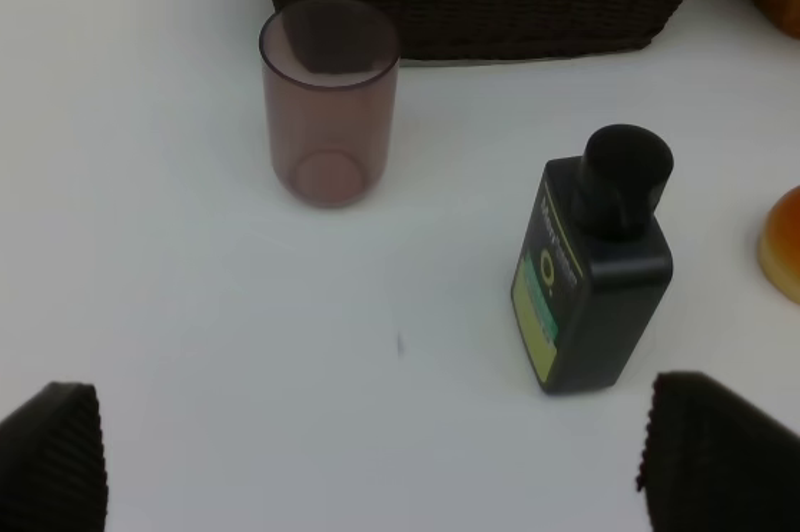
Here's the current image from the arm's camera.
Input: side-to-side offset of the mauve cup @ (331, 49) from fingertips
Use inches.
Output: left by 0.4 in
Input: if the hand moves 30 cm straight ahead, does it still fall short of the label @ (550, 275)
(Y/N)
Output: N
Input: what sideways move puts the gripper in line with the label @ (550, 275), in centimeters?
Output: right by 8.4 cm
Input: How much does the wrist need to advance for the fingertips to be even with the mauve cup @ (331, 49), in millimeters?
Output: ~330 mm
